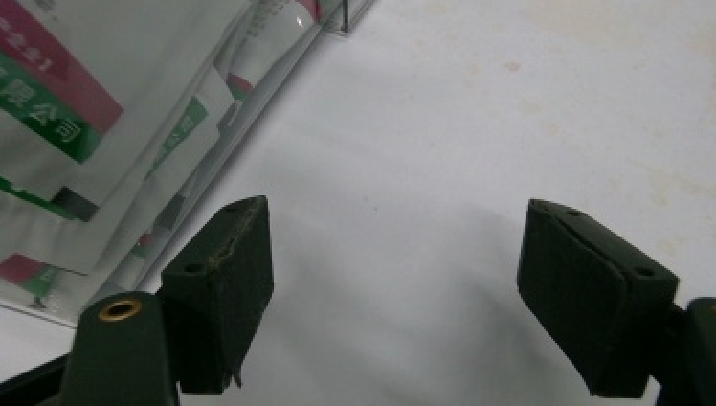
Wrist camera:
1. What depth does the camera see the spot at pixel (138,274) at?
The camera is 112 mm from the spot at pixel (138,274).
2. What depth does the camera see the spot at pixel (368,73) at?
The camera is 157 mm from the spot at pixel (368,73).
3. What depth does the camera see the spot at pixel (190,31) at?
The camera is 96 mm from the spot at pixel (190,31).
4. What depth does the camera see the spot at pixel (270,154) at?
The camera is 138 mm from the spot at pixel (270,154).
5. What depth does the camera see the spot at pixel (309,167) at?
The camera is 136 mm from the spot at pixel (309,167).
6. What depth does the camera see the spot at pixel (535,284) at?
The camera is 91 mm from the spot at pixel (535,284).
